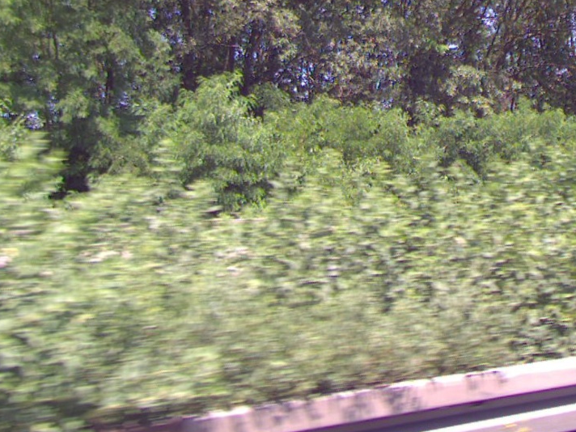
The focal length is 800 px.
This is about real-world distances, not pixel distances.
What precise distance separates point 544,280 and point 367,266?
0.87m

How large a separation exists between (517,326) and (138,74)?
1175 inches

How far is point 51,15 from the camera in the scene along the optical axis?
25991 mm

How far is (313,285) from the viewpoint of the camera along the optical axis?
134 inches

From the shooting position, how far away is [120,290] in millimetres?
3021

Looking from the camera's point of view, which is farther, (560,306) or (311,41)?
(311,41)

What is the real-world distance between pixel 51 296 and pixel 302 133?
27.3 meters

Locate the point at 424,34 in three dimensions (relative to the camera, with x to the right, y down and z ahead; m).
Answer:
(5.95, -7.60, 33.94)

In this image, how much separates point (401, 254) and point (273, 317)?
122 centimetres

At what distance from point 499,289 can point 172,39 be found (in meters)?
29.9

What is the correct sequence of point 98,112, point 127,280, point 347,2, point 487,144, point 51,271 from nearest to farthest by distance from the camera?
point 51,271
point 127,280
point 98,112
point 487,144
point 347,2

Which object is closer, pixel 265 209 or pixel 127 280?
pixel 127 280

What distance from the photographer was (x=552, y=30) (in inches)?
1710

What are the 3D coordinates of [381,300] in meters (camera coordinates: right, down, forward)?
(0.44, 0.38, 3.75)

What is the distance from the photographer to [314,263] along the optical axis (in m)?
4.04

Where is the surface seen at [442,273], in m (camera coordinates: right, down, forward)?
(0.65, 0.23, 3.33)

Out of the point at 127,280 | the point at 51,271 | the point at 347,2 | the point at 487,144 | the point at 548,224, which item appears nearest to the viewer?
the point at 51,271

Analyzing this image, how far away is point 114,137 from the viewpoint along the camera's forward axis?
2597cm

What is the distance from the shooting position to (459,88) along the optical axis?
3521 centimetres

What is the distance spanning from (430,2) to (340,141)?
831cm

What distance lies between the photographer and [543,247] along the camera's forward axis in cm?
379

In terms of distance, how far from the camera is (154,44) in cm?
2768

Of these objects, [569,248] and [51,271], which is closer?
[51,271]
